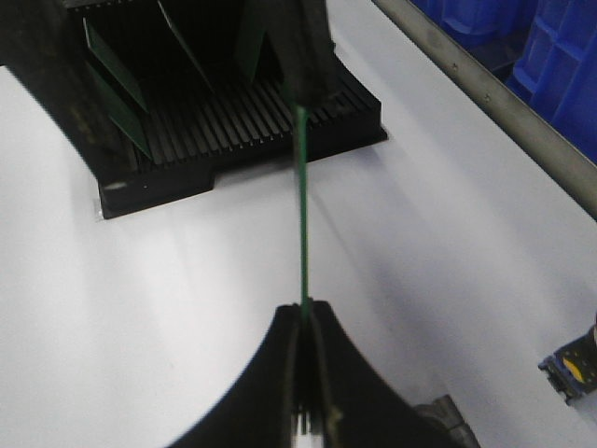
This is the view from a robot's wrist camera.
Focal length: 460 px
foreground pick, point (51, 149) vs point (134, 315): point (134, 315)
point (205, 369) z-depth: 30.8 cm
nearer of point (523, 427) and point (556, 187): point (523, 427)
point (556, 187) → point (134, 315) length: 37.0 cm
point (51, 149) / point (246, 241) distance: 21.3 cm
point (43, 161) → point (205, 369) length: 25.4 cm
